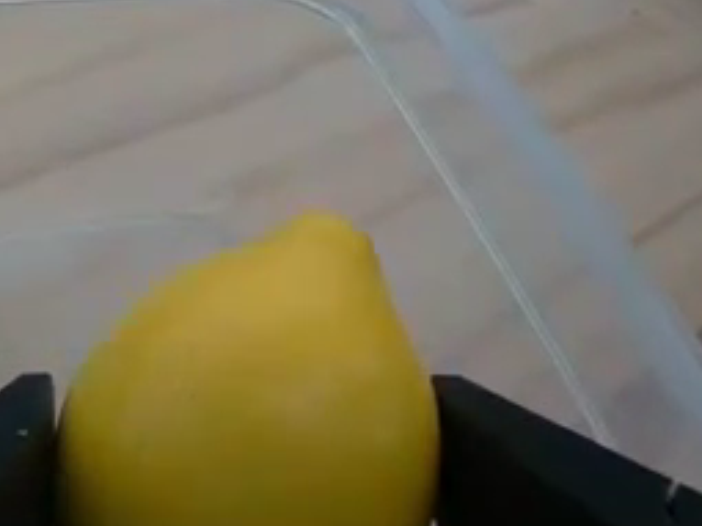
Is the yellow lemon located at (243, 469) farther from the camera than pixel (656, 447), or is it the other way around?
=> pixel (656, 447)
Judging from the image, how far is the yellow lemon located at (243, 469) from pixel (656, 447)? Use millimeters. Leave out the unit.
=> 152
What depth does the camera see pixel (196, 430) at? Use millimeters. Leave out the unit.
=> 82
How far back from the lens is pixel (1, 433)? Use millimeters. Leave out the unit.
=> 82
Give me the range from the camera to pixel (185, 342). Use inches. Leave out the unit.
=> 3.4
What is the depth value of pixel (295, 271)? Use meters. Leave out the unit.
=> 0.094
